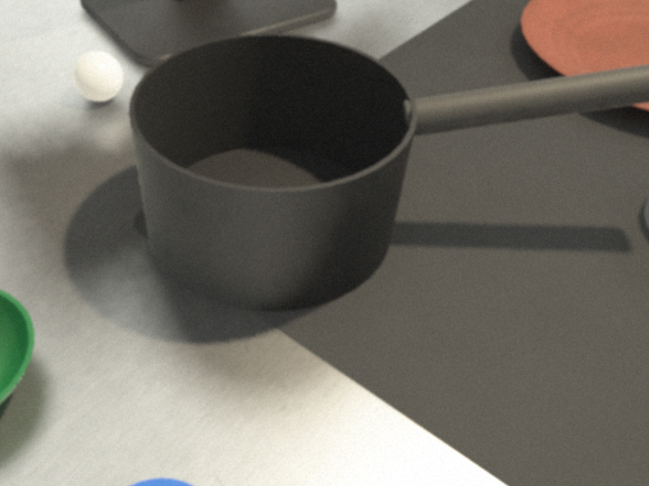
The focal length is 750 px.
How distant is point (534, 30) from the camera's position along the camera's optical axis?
68.8 centimetres

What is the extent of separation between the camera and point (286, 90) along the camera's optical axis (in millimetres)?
529

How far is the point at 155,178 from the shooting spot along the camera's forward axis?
40.8cm

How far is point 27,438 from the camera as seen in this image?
0.371 meters

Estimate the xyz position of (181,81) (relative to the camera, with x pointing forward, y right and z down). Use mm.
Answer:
(489, -96, -108)

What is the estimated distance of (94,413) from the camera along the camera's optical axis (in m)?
0.385

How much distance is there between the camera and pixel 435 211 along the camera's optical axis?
0.525 metres

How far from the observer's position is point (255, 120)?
0.544 m

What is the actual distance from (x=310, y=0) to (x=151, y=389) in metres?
0.469

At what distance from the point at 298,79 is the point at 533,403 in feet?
0.856

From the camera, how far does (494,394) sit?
41.6 centimetres

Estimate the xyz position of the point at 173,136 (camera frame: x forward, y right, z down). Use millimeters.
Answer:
(506, -104, -74)
